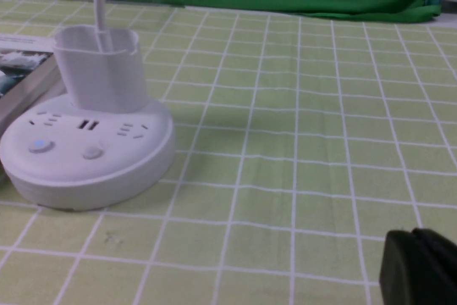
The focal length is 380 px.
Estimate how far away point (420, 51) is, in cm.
53.9
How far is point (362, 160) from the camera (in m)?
0.35
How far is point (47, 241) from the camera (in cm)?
27.0
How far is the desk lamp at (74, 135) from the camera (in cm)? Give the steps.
Physical size ≈ 13.2 cm
Edges: (16, 188), (144, 74)
Size in the image = √((144 − 16)² + (188 − 74)²) = 171 px
Depth = focal length × physical size / size in the image = 380 × 13.2 / 171 = 29.3 cm
